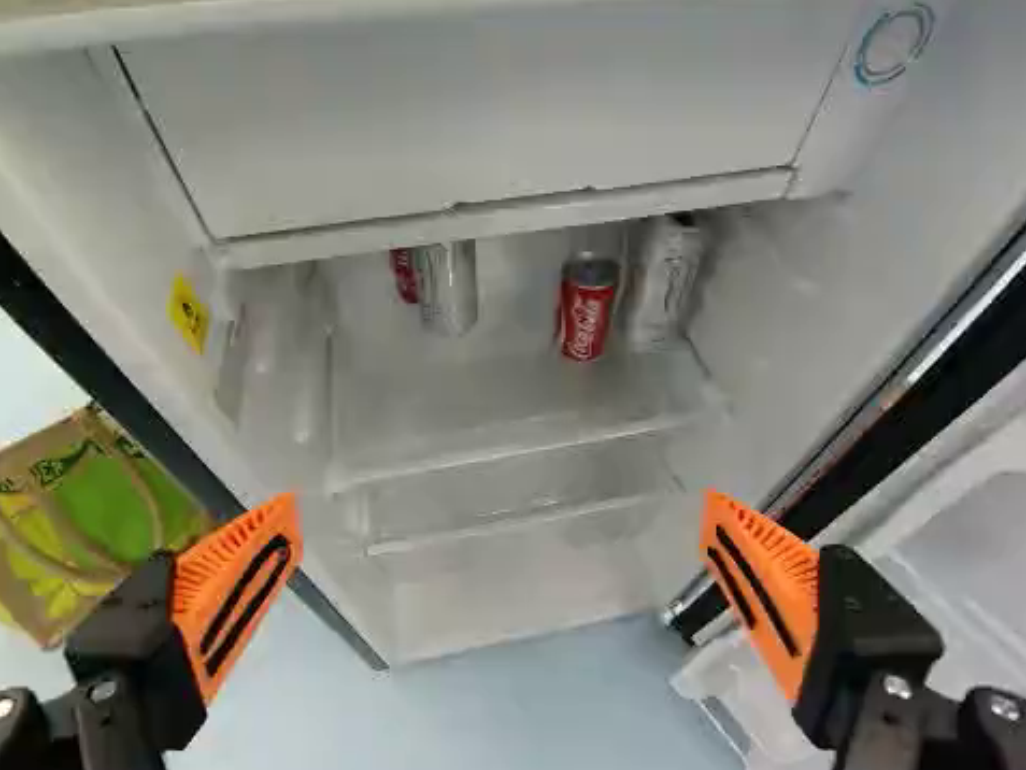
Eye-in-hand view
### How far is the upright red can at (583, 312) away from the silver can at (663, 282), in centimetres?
7.7 centimeters.

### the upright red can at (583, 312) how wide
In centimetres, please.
5.4 centimeters.

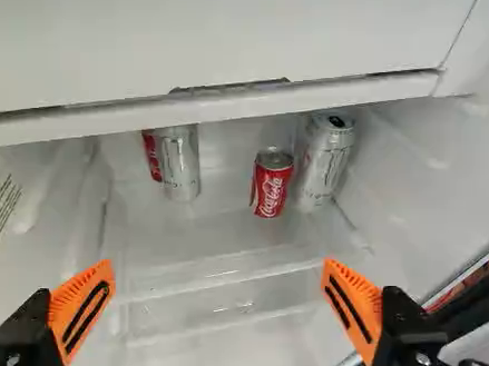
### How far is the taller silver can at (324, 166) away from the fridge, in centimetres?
12.9 centimeters.

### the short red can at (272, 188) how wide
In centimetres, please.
4.9 centimeters.

